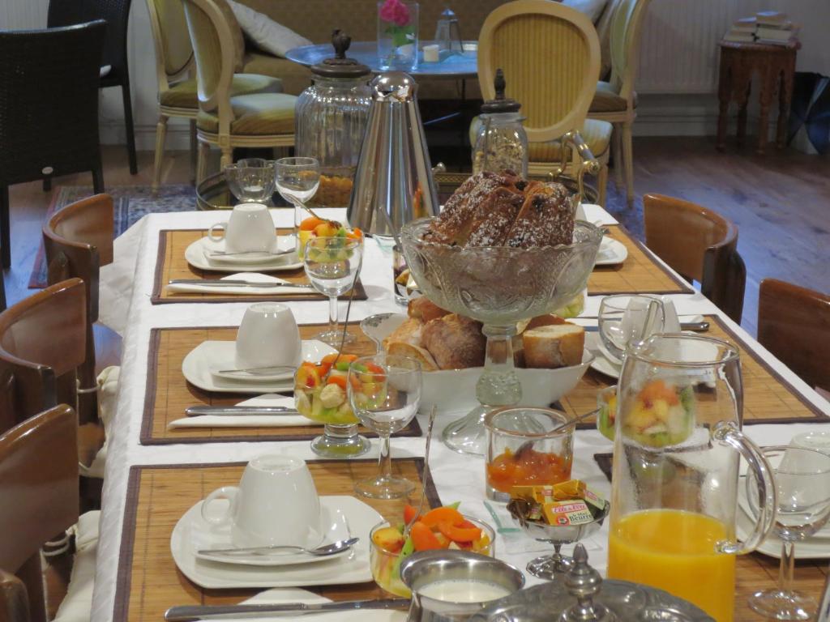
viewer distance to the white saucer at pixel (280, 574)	1.9 m.
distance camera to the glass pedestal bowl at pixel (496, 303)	2.1 m.
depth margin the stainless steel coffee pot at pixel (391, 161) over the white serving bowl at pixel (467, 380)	0.7 m.
